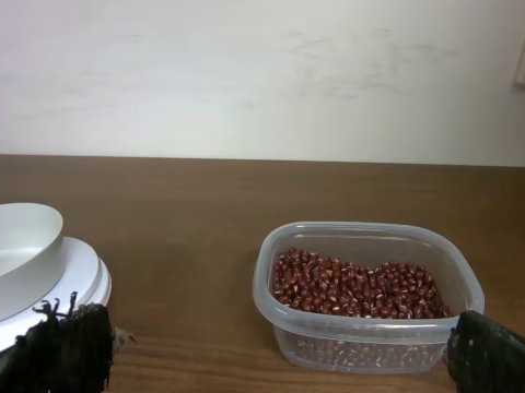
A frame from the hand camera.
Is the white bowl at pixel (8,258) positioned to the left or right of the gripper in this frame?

left

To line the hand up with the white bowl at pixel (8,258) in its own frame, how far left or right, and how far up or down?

257 mm to the left, 115 mm down

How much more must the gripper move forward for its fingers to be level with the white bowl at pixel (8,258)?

about 197 mm

